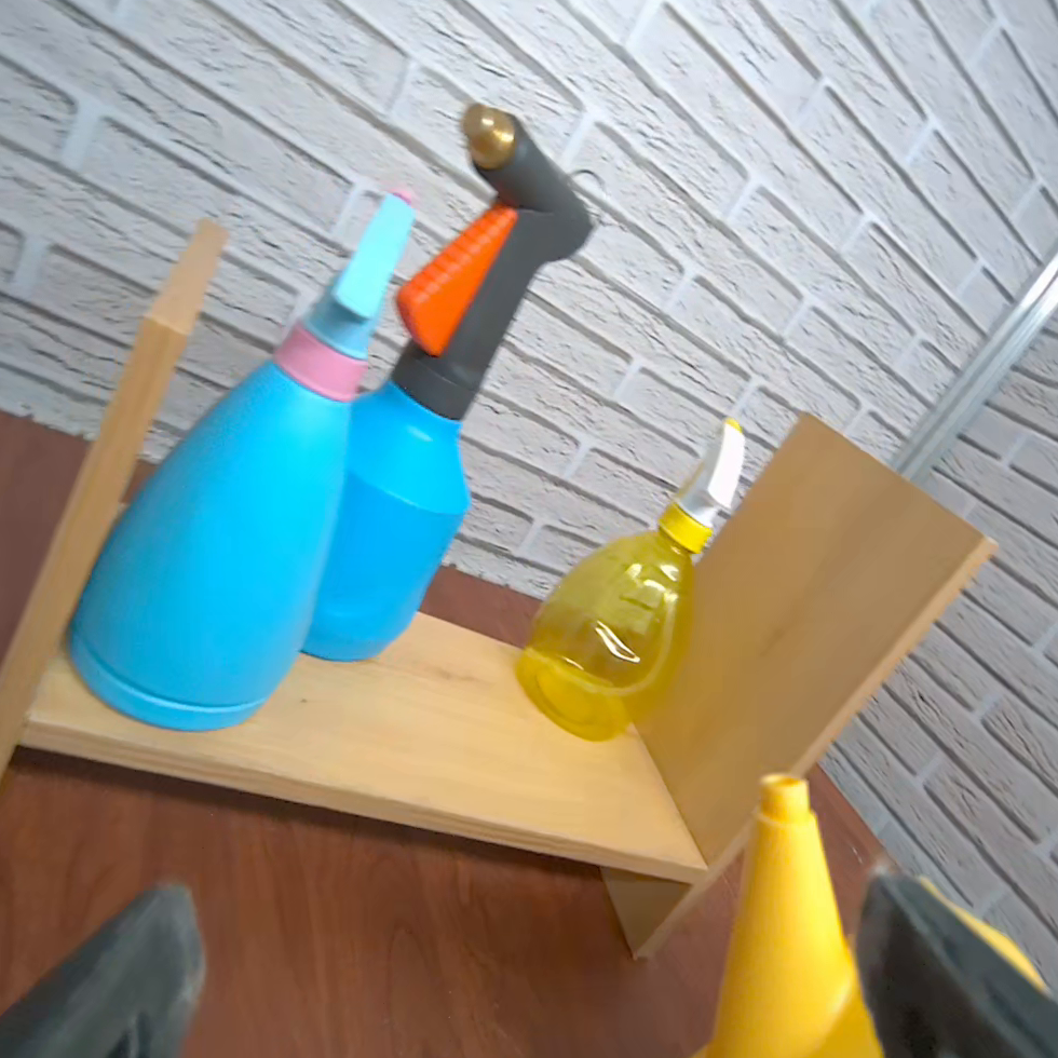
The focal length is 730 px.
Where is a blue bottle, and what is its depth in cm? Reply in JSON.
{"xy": [409, 491], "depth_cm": 33.4}
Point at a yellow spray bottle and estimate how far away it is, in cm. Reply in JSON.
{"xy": [602, 653], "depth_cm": 42.8}
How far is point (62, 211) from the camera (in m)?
0.505
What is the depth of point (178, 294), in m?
0.231
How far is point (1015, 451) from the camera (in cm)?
82.7
